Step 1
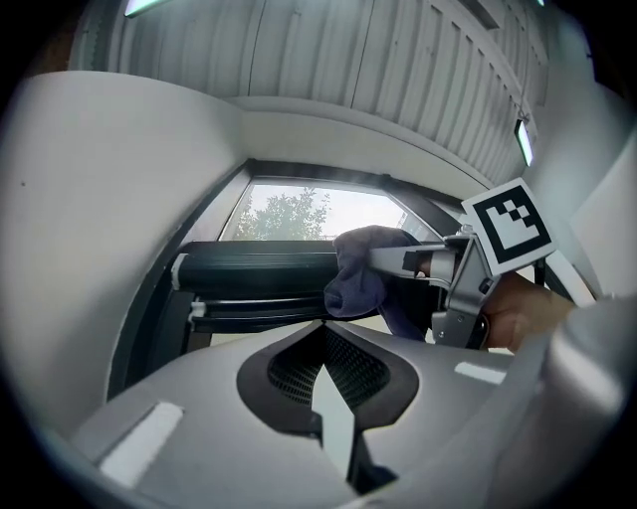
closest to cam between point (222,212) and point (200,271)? Point (200,271) is closest.
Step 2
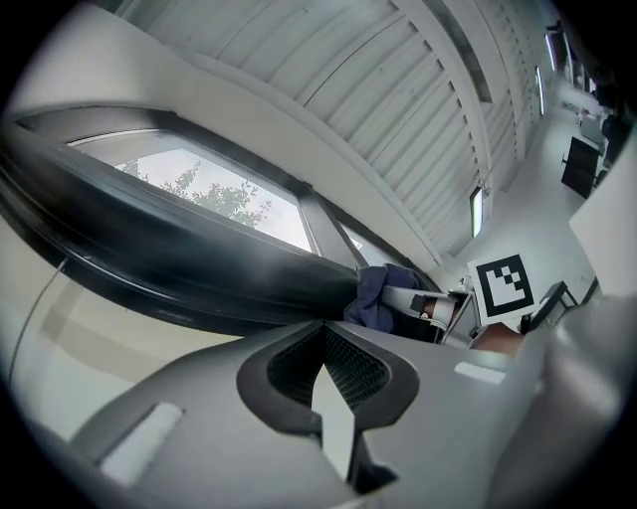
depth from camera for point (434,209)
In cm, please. The depth is 172.0 cm.
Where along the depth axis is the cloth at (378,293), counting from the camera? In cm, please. Its depth is about 19.6 cm.
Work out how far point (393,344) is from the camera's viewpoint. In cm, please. Estimated at 6.9 cm.
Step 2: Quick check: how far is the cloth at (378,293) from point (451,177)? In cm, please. The distance is about 222.5 cm.
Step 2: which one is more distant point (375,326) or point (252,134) Point (252,134) lies farther out.
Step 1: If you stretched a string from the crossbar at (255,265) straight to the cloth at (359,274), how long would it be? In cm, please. 12.9 cm
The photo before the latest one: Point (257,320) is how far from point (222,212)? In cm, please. ~36.7 cm
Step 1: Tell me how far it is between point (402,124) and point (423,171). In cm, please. Around 45.3 cm.
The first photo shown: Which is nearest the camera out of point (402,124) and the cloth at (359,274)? Going with the cloth at (359,274).
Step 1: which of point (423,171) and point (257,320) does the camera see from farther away Farther: point (423,171)
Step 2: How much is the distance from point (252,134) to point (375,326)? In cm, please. Straight line: 100.4 cm.
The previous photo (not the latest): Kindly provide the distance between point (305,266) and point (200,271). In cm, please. Somewhere around 13.8 cm.
